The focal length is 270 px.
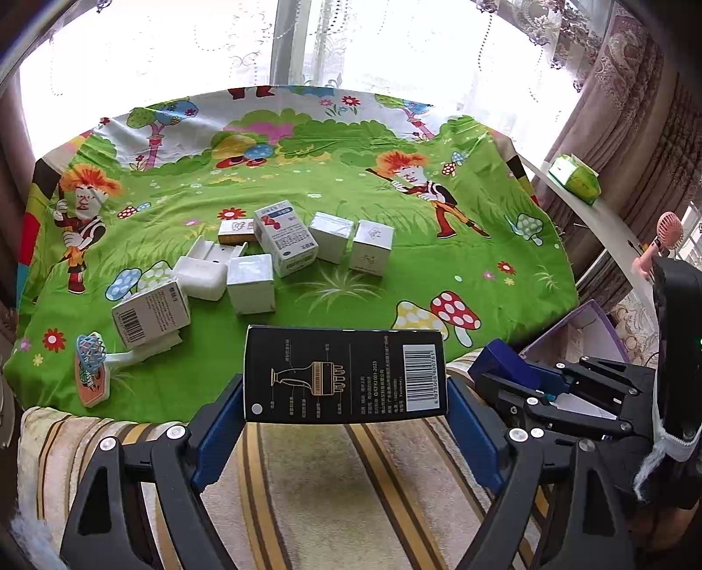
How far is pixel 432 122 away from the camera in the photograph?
520 millimetres

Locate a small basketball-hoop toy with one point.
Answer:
(92, 368)

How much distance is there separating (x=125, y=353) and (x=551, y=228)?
2.101 feet

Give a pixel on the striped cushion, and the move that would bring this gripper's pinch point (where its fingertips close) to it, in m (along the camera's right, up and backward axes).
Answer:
(307, 482), offset (-0.019, -0.057, 0.016)

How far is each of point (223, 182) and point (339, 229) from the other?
0.259 meters

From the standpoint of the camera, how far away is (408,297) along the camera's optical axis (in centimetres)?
28.9

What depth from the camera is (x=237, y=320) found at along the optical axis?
0.241 metres

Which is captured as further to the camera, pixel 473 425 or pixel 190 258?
pixel 190 258

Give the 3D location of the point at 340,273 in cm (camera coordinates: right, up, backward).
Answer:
(-0.6, 3.2, -29.4)

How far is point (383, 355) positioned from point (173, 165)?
520mm

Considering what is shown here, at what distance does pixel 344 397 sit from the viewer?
0.097m

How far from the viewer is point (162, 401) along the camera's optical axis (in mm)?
178

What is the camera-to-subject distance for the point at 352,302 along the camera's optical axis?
0.273 m

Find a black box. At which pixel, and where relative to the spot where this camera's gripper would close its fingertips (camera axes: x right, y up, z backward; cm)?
[347, 376], offset (0.1, 0.7, 3.1)

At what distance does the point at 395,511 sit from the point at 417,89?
81.6 cm

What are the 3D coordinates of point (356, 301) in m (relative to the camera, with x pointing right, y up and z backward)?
(0.010, 0.001, -0.275)

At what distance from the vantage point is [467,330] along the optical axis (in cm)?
27.4

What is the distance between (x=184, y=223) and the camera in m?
0.313

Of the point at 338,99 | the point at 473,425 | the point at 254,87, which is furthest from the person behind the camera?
the point at 338,99

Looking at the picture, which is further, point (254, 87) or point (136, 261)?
point (254, 87)

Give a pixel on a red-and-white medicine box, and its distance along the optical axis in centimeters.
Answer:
(285, 237), 25.4 centimeters

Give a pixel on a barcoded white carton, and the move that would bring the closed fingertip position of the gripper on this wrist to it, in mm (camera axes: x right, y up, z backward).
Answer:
(152, 311), offset (-161, 28, -52)
